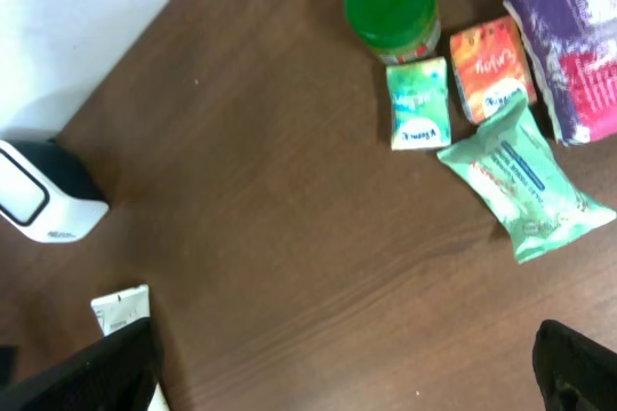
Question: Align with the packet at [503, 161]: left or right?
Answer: right

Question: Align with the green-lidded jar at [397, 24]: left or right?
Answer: right

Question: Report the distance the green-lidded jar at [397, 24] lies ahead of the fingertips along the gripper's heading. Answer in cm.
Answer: roughly 22.7cm

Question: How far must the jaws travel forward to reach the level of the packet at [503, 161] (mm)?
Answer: roughly 210mm

